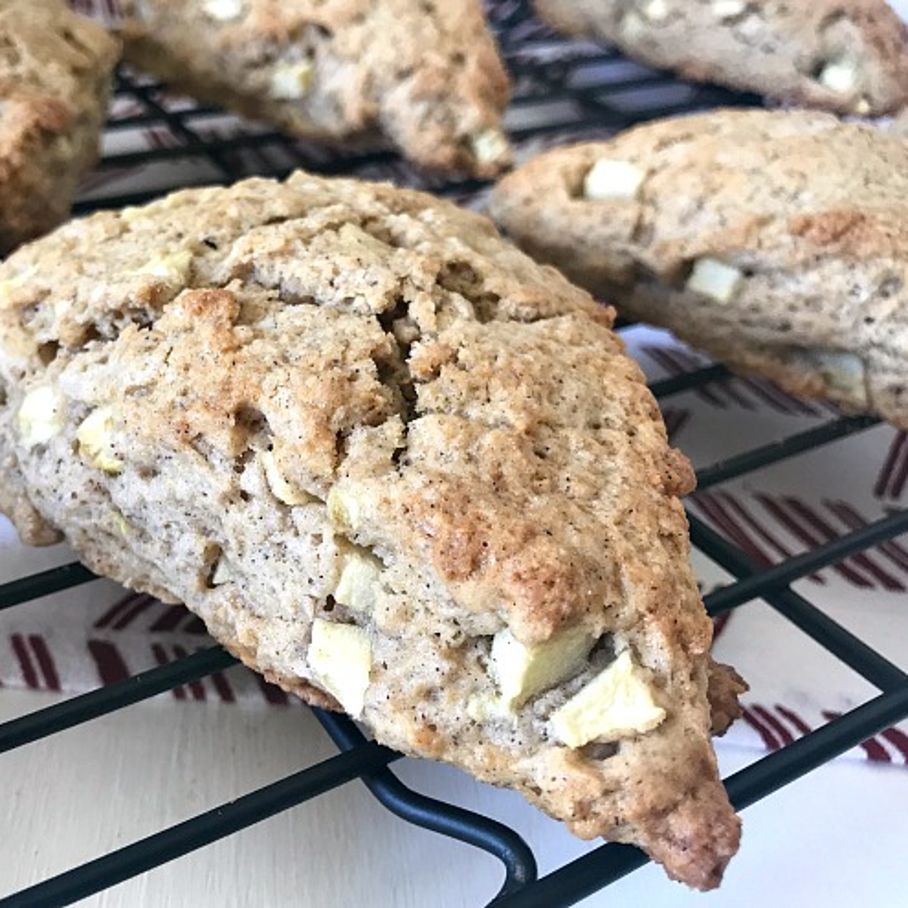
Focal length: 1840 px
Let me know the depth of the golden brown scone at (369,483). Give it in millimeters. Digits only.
183
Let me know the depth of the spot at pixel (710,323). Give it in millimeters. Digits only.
241
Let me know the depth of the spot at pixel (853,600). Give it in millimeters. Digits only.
236
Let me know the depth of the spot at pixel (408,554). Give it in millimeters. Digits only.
180
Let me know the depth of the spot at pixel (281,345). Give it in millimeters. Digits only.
196
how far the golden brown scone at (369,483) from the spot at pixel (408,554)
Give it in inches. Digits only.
0.3
